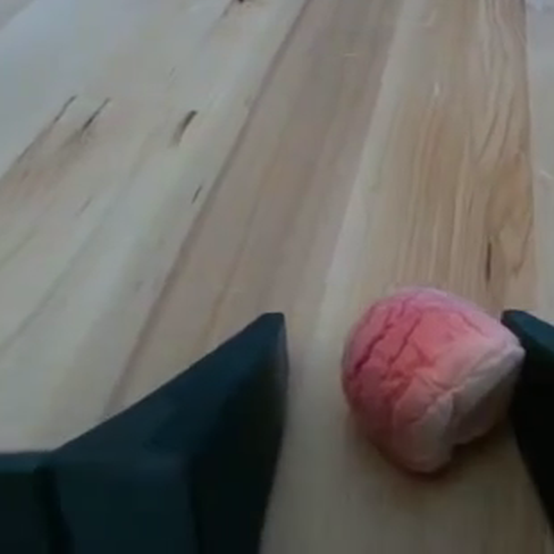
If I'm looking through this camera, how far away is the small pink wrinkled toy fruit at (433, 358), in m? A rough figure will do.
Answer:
Around 0.09 metres.
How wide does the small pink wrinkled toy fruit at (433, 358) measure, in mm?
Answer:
27 millimetres
